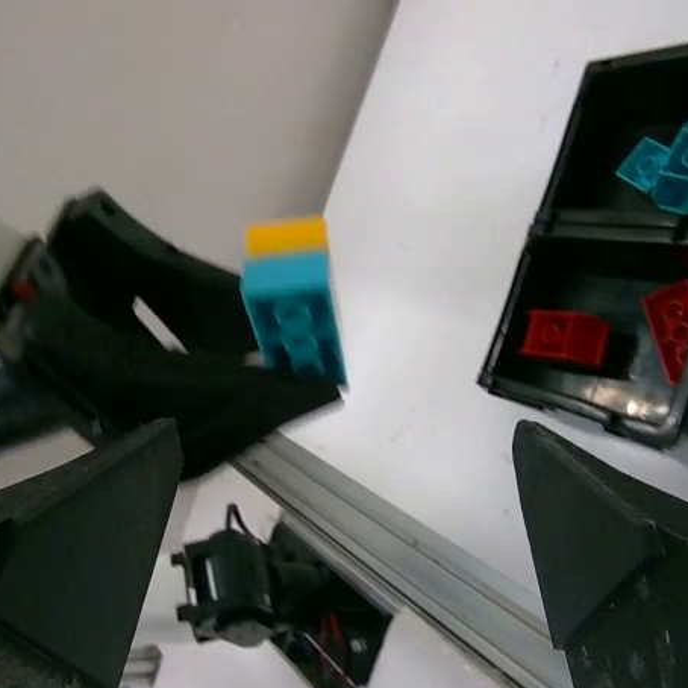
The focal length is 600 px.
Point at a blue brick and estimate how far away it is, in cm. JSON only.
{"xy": [285, 288], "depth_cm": 21.0}
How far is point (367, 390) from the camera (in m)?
0.622
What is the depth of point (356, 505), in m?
0.595
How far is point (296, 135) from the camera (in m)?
0.791
